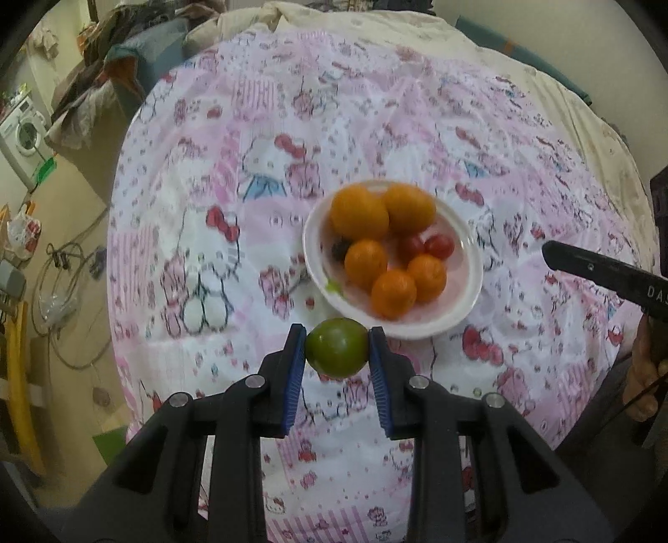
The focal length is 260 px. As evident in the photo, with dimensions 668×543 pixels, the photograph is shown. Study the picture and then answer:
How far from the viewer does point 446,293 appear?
0.26 meters

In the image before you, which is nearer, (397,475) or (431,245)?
(397,475)

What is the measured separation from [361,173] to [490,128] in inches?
13.37

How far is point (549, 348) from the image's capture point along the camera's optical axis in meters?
0.22

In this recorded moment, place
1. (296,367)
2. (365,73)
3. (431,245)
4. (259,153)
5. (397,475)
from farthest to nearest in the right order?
(365,73)
(259,153)
(431,245)
(397,475)
(296,367)

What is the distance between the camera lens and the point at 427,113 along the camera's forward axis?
41.0 cm

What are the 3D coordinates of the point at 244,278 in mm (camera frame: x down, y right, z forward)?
(10, -86, 232)

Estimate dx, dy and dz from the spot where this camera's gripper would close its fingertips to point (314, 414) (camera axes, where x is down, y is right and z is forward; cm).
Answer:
(8.8, -1.8, 5.9)

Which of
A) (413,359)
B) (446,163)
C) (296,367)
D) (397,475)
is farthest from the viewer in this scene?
(446,163)

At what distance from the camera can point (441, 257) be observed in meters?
0.27

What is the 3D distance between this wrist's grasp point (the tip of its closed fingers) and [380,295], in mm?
98

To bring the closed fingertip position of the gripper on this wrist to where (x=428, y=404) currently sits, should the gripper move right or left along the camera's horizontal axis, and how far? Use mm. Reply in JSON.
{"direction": "right", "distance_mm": 28}

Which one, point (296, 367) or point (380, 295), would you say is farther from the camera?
point (380, 295)

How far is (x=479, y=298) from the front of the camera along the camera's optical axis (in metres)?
0.26

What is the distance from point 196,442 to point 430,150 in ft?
1.42

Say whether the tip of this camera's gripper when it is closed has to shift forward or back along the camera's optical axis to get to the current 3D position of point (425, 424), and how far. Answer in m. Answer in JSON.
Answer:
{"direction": "back", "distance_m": 0.073}

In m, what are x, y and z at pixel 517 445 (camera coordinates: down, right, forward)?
(0.050, 0.051, 0.045)

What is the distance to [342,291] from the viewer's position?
244 mm

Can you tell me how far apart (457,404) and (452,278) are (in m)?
0.23

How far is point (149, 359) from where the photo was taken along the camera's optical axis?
190 millimetres

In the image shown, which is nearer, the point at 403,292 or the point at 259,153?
the point at 403,292

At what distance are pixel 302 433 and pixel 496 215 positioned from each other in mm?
353

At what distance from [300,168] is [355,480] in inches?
13.58

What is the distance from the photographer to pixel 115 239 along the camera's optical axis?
0.787ft

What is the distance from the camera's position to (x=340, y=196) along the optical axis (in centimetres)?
25.0

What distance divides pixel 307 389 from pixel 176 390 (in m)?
0.12

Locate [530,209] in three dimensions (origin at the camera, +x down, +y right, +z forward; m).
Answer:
(-0.096, 0.320, 0.325)
